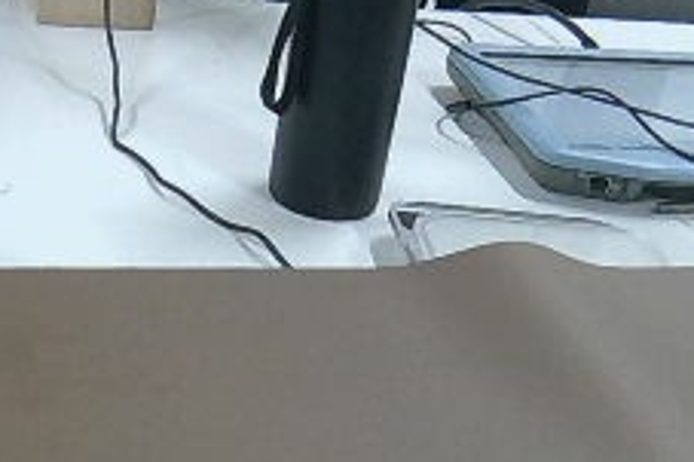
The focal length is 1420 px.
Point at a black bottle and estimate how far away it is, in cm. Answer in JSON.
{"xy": [350, 29], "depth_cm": 80.4}
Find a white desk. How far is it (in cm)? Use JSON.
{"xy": [148, 194], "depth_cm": 86.2}
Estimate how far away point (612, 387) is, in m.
0.526
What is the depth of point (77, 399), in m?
0.472
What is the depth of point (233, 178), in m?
0.898
